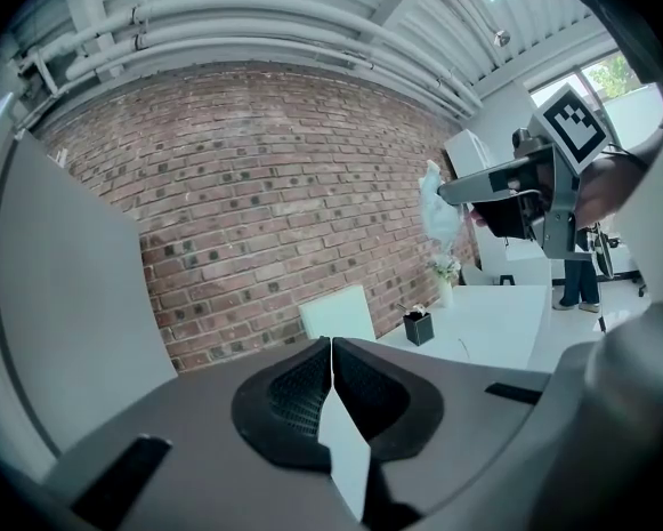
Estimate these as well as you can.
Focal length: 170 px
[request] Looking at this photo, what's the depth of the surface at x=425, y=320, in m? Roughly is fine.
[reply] Close to 0.64 m.
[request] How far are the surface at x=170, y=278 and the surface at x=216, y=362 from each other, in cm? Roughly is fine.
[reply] approx 35 cm
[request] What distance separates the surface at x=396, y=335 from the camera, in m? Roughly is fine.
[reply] 0.78 m, roughly.
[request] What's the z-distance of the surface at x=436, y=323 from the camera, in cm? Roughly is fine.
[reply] Maybe 75 cm.
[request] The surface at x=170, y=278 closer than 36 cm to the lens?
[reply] No.
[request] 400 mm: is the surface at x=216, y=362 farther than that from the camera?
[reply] Yes.
